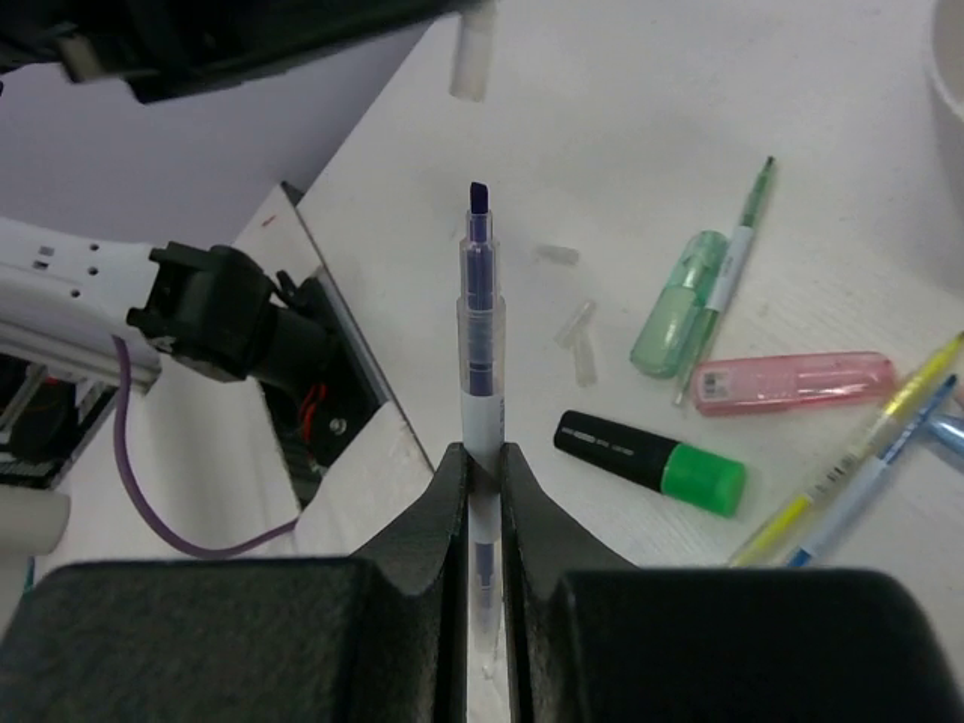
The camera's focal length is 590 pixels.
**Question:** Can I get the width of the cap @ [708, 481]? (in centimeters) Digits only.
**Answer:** 3.4

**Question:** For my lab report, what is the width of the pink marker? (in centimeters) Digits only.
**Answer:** 2.4

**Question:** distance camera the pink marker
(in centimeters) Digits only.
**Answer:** 27.6

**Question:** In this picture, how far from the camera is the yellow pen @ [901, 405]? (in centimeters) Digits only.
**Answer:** 24.4

